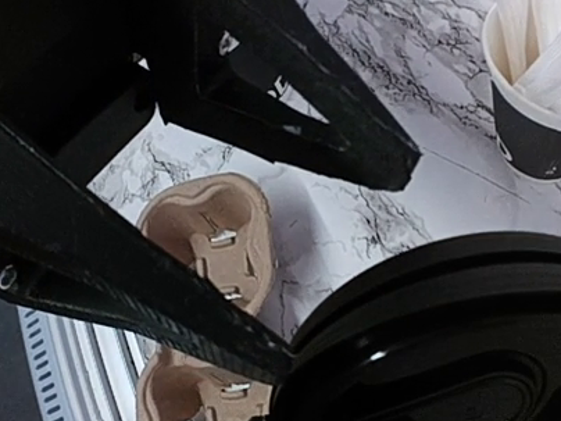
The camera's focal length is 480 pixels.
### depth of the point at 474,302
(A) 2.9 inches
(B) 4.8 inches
A

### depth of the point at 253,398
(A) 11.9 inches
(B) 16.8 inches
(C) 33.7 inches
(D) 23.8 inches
A

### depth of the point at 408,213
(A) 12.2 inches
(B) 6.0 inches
A

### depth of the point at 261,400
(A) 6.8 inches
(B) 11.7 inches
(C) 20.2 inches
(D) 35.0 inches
B

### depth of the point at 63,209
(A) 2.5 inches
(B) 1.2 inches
A

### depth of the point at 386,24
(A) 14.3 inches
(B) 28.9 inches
A

